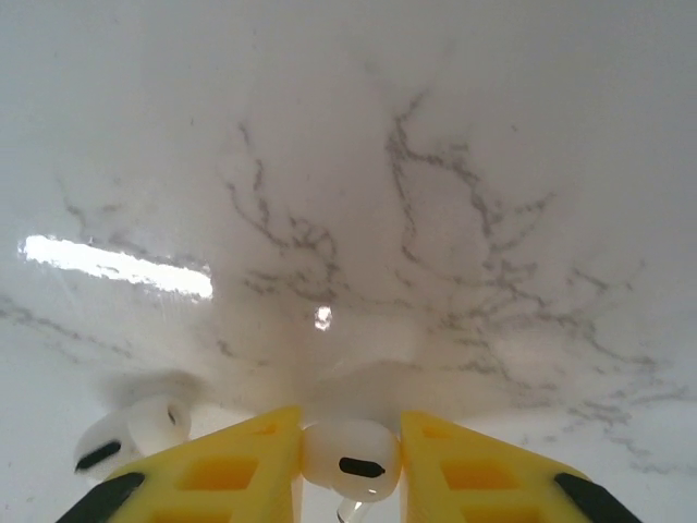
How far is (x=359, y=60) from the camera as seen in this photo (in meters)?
0.061

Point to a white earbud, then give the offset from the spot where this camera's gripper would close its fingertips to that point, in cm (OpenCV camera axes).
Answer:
(349, 455), offset (0.0, 0.1, -1.1)

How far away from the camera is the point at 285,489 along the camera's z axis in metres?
0.068

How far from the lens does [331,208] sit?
0.072 m

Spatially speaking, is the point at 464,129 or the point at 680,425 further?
the point at 680,425

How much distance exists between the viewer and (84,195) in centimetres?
7.1

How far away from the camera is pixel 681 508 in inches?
4.49

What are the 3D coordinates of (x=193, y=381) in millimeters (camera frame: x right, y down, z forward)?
(-33, 25, 91)

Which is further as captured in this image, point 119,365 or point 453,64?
point 119,365

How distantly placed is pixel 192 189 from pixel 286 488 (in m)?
0.051

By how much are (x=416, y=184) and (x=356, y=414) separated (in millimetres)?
54

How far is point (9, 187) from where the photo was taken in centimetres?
7.0

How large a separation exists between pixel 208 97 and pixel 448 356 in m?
0.065

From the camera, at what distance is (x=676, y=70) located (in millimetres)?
62

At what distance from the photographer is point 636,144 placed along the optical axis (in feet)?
0.220

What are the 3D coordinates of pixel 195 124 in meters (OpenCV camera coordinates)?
(-0.023, -0.021, 0.065)

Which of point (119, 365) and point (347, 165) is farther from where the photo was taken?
point (119, 365)
